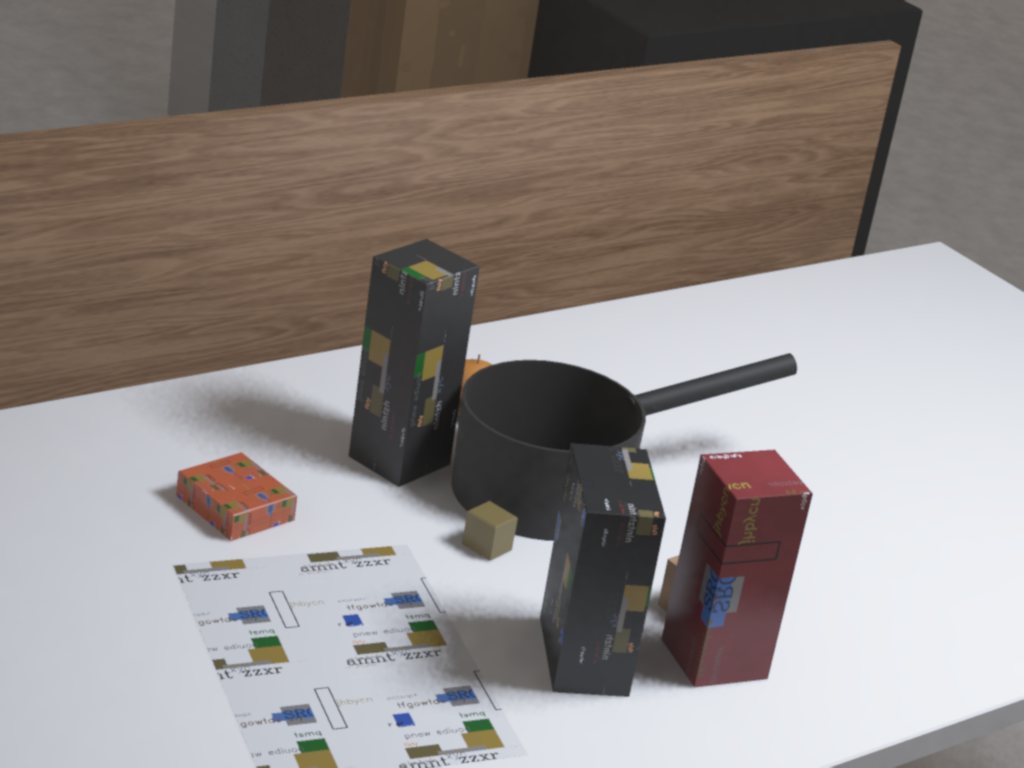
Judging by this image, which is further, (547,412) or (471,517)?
(547,412)

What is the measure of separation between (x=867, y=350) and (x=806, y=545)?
17.34 inches

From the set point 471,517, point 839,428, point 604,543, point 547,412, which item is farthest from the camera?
point 839,428

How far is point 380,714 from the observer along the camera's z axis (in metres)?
1.690

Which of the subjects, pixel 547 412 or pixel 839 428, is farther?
pixel 839 428

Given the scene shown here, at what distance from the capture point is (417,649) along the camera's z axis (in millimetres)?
1772

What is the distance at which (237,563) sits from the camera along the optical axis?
184.5 cm

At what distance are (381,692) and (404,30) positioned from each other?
1.973 metres

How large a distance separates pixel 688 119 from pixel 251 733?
114.8 cm

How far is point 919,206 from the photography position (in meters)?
5.307

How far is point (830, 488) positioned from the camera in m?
2.103

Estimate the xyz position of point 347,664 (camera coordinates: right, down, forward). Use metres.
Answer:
(-0.132, 0.225, 1.741)

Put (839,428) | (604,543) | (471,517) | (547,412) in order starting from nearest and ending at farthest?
(604,543) < (471,517) < (547,412) < (839,428)

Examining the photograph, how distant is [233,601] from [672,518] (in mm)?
441

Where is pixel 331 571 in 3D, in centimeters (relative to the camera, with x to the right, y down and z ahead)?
(-15.5, 16.1, 185.4)

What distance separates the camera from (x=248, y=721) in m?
1.659

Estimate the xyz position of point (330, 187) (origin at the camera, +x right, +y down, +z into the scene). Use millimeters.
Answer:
(-193, -209, 2299)

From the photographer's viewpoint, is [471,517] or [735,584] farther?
[471,517]

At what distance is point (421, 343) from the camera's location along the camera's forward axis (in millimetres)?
1923

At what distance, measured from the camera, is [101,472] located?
6.370 ft

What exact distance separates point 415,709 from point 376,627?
4.37 inches

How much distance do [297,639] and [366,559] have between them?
0.138 metres

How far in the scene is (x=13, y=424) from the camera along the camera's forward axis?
1992 mm
